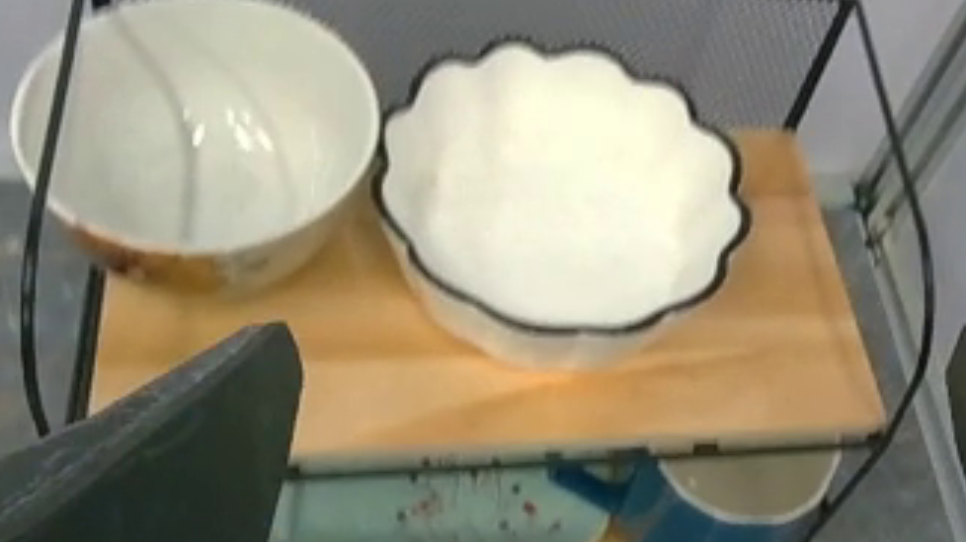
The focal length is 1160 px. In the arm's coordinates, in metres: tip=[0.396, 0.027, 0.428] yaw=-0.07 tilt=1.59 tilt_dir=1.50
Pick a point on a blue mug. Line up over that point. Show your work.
Blue mug: at (706, 516)
Spot straight below the gripper: below the image
Gap right in the image ≈ 0.092 m
Gap up in the image ≈ 0.122 m
Image right, in the arm's axes = (cos(yaw), sin(yaw)) = (cos(-0.07), sin(-0.07)) = (0.998, -0.070)
Image up, in the arm's axes = (-sin(yaw), cos(yaw)) = (0.070, 0.998)
Move = gap right · image right + gap up · image up = 0.092 · (0.998, -0.070) + 0.122 · (0.070, 0.998) = (0.100, 0.115) m
Target = tip + move = (0.396, 0.027) + (0.100, 0.115) = (0.496, 0.142) m
Length of the move = √(0.100² + 0.115²) = 0.152 m
Lined up before moving (within 0.02 m)? 0.152 ≥ 0.02, so no
